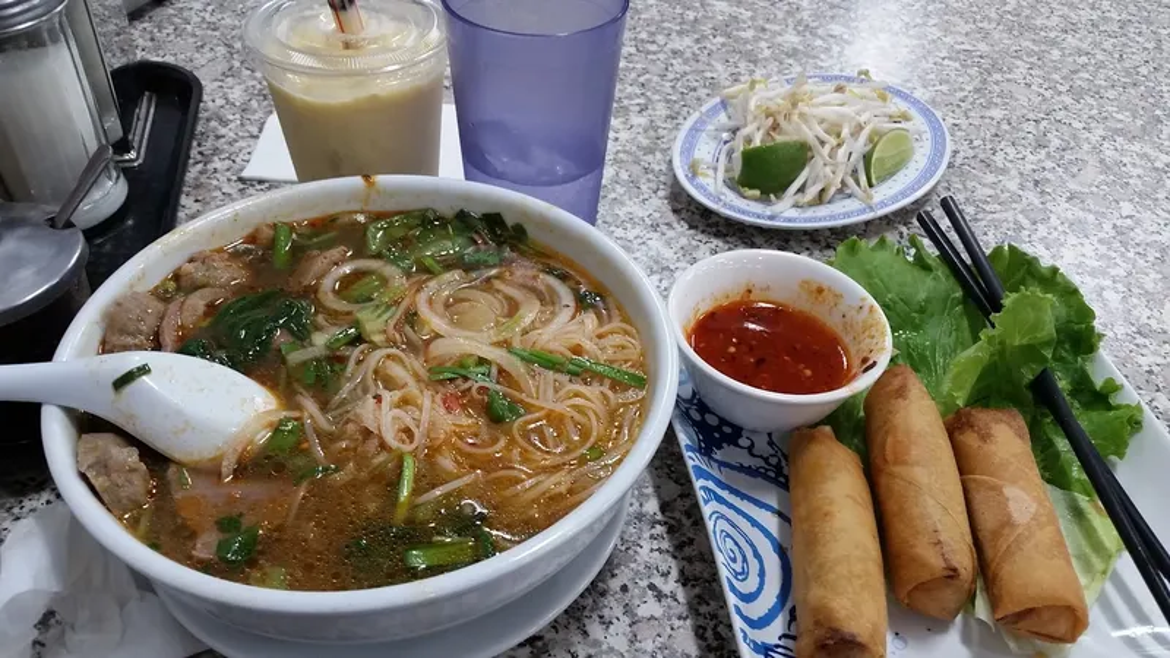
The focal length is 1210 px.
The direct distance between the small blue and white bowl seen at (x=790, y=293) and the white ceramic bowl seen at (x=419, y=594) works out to 0.24 metres.
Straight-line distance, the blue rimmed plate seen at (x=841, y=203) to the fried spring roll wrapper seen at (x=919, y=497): 0.20 metres.
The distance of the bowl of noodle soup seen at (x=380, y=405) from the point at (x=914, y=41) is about 0.51 metres.
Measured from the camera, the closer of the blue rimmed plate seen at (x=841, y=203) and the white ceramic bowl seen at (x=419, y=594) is the white ceramic bowl.
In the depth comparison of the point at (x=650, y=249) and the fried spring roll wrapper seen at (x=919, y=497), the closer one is the fried spring roll wrapper seen at (x=919, y=497).
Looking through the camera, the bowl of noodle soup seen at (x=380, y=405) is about 0.42 metres away.
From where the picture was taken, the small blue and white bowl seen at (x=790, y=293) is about 0.52 metres away.
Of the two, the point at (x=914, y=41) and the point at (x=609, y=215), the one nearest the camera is the point at (x=609, y=215).
